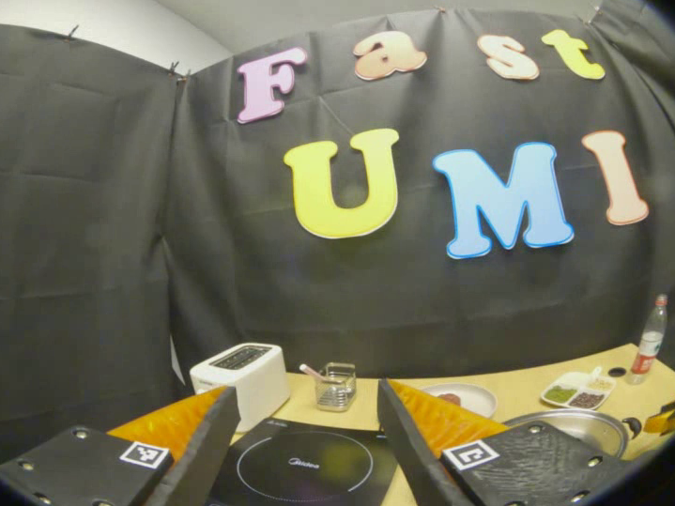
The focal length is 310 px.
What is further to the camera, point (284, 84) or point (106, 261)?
point (284, 84)

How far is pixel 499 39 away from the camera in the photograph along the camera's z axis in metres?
0.667

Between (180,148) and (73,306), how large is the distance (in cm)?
78.4

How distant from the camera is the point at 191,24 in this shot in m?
1.562

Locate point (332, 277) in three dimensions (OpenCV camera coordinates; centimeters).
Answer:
(-1.3, 7.9, 85.1)

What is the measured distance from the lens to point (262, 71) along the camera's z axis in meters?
0.937

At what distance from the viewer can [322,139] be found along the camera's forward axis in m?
0.857

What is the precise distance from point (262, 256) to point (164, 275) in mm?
399

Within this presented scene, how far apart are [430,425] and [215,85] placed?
1.372 m

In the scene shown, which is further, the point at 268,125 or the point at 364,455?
the point at 268,125

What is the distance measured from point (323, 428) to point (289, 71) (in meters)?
1.202

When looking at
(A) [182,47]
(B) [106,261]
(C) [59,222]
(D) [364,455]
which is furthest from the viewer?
(A) [182,47]

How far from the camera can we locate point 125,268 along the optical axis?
817mm

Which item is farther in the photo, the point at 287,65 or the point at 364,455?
the point at 287,65

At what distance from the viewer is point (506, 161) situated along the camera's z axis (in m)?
0.715

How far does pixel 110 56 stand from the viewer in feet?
2.415

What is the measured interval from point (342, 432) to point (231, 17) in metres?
2.926

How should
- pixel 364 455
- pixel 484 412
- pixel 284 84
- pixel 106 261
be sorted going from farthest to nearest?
pixel 284 84
pixel 106 261
pixel 484 412
pixel 364 455

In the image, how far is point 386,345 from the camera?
2.720ft

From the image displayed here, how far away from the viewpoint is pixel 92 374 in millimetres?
622

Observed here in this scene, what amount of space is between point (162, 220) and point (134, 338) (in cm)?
50.9

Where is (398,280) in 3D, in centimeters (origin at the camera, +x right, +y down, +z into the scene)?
(16.8, 8.6, 81.0)

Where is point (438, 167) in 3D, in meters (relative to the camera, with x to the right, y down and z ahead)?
(0.282, -0.260, 0.759)
